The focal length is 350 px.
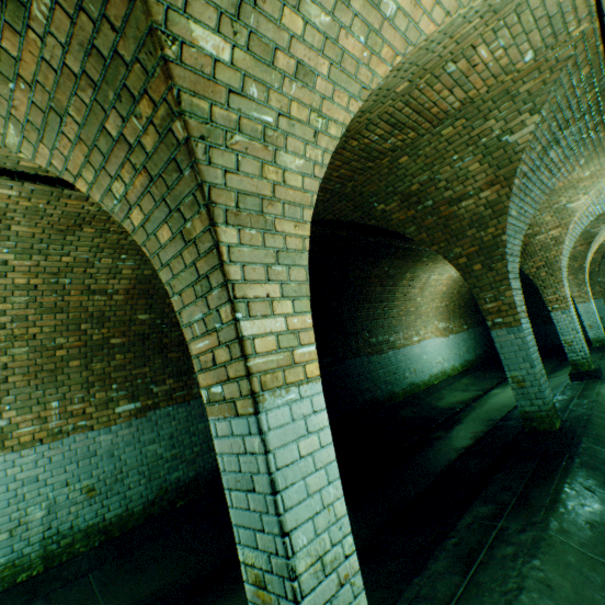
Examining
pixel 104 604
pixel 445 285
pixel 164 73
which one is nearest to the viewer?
pixel 164 73

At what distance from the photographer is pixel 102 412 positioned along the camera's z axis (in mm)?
5605

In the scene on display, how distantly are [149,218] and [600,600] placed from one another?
4.10 meters

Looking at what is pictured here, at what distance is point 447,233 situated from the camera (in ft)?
18.1

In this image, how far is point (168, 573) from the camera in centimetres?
485

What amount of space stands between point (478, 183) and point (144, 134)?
4.55m

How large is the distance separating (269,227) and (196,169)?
0.47 meters

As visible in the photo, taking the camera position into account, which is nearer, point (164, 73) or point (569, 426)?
point (164, 73)

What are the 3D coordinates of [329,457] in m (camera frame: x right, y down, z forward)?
(0.15, 0.84, 1.90)

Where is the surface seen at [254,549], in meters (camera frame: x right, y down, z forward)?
(-0.23, 1.23, 1.75)

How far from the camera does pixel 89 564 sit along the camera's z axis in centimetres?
491

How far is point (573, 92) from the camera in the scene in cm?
398

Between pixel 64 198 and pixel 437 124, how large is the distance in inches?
168

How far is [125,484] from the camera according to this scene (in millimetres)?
5548

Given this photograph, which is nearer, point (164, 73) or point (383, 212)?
point (164, 73)

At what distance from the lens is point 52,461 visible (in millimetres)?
5047

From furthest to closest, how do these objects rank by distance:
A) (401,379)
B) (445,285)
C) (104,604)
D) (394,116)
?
(445,285)
(401,379)
(104,604)
(394,116)

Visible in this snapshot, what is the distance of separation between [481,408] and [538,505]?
757 cm

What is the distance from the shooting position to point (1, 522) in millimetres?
4562

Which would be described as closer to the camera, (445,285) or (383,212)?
(383,212)

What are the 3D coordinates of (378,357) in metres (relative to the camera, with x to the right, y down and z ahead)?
(2.44, 1.76, 11.01)

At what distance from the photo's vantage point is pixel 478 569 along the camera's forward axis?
9.40ft

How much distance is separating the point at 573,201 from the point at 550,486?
666 cm
